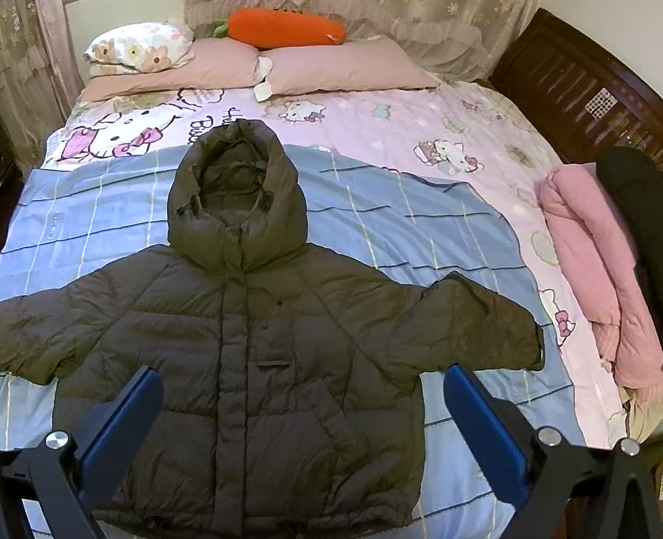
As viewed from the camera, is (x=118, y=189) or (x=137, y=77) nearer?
(x=118, y=189)

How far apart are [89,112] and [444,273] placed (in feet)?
3.946

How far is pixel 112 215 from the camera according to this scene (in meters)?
0.631

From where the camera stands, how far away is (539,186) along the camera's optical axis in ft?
3.178

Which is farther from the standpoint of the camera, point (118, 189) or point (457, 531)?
point (118, 189)

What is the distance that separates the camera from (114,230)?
1.999 feet

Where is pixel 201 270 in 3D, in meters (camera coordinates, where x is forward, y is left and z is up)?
(0.563, 0.229, -0.002)

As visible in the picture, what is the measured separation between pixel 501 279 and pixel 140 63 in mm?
1255

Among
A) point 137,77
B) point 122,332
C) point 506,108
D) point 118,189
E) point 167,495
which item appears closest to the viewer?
point 167,495

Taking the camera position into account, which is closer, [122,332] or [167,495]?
[167,495]

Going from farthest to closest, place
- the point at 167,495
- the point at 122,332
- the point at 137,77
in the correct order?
the point at 137,77 → the point at 122,332 → the point at 167,495

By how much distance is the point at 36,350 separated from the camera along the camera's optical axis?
399mm

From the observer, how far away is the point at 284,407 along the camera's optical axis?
1.508 ft

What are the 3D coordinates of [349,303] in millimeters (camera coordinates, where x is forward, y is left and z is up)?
(581, -31, -58)

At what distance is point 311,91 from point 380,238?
64.8 centimetres

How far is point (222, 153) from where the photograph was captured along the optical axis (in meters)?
0.648

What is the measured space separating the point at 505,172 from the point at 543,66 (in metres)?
0.843

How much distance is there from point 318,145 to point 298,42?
605 mm

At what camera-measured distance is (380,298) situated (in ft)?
1.947

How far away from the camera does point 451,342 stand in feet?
1.724

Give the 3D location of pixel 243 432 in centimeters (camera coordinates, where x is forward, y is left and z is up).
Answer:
(42.4, 12.2, -23.2)

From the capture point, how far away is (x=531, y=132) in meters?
1.199

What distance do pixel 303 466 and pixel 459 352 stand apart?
12.06 inches
